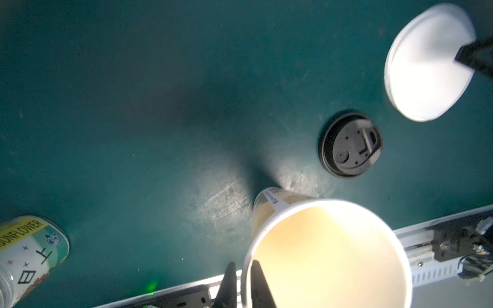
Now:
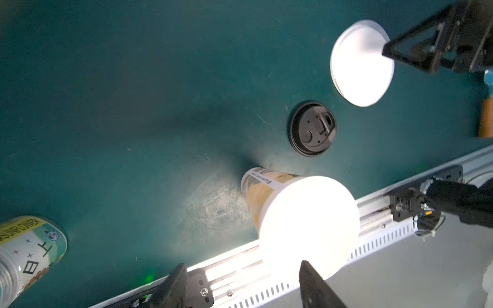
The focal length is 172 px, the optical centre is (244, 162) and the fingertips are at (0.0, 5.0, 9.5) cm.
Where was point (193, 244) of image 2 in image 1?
[198, 260]
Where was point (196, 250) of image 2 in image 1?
[200, 266]
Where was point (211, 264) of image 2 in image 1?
[216, 282]
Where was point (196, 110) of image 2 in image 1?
[211, 112]
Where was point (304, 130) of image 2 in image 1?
[340, 148]
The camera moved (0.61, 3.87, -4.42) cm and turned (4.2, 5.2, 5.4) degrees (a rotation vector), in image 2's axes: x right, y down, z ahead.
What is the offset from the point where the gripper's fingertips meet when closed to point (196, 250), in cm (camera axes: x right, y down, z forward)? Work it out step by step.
In image 1: (200, 266)
Lens distortion: small
Corrected for the turn = (200, 266) rotated by (-4.2, -5.2, -5.4) degrees = (192, 292)
Parallax in y = 292 - 250 = 42 px
Pixels from centre = 292 - 162 = 130 px
Depth = (focal length * move down - pixels from centre * move ahead) / parallax = (172 * 3.87 - 130 * (-4.42)) / 42 = (665.64 - (-574.6)) / 42 = 1240.24 / 42 = 29.5 cm
Right of the camera ~ -8.2 cm
Down from the camera ~ 14.1 cm
From the fingertips = (right, down, depth) - fingertips = (-8.2, 14.1, 29.5) - (0.0, 5.0, 9.5) = (-8.2, 9.1, 20.0) cm
Between the fingers? no
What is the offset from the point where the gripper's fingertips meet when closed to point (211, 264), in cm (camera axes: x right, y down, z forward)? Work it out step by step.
In image 1: (216, 282)
Lens distortion: small
Corrected for the turn = (216, 282) rotated by (-4.2, -5.2, -5.4) degrees = (211, 307)
Parallax in y = 307 - 264 = 43 px
Pixels from centre = 307 - 162 = 145 px
Depth = (focal length * move down - pixels from centre * move ahead) / parallax = (172 * 3.87 - 145 * (-4.42)) / 43 = (665.64 - (-640.9)) / 43 = 1306.54 / 43 = 30.4 cm
Right of the camera ~ -5.7 cm
Down from the camera ~ 16.8 cm
From the fingertips = (right, down, depth) - fingertips = (-5.7, 16.8, 30.4) - (0.0, 5.0, 9.5) = (-5.7, 11.8, 20.9) cm
Between the fingers? no
